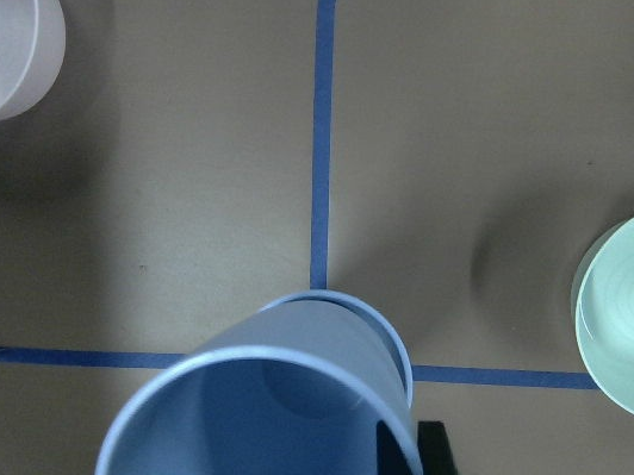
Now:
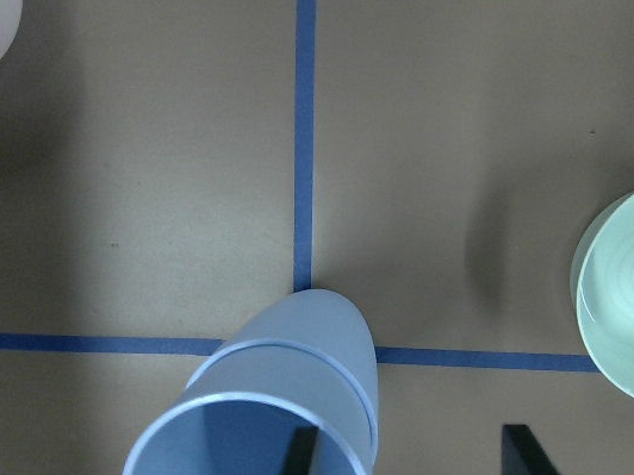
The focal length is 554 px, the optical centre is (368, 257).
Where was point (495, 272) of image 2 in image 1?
[499, 293]
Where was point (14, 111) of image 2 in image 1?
[53, 143]
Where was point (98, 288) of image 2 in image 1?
[126, 307]
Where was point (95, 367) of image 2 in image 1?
[122, 381]
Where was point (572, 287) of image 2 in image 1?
[572, 307]
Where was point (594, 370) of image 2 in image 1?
[594, 388]
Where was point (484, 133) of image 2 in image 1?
[488, 164]
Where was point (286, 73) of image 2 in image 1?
[304, 108]
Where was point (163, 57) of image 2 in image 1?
[191, 94]
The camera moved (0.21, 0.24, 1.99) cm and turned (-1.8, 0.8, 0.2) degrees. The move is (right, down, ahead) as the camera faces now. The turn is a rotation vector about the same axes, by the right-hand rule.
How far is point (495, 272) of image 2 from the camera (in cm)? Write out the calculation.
In image 1: (499, 293)
Lens distortion: small
With the camera's turn undone = (499, 293) rotated by (1.8, -0.8, -0.2) degrees = (491, 275)
Parallax in x = 491 - 495 = -4 px, too small to triangulate
Estimated depth: about 30.4 cm
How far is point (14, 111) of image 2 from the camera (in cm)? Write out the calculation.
In image 1: (53, 143)
Lens distortion: small
With the camera's turn undone = (53, 143) rotated by (1.8, -0.8, -0.2) degrees = (40, 125)
Parallax in x = 40 - 14 = 26 px
Pixels from centre = 40 - 368 = -328 px
Depth = (focal length * move right - pixels from centre * move ahead) / parallax = (554 * 0.21 - (-328) * 1.99) / 26 = (116.34 - (-652.72)) / 26 = 769.06 / 26 = 29.6 cm
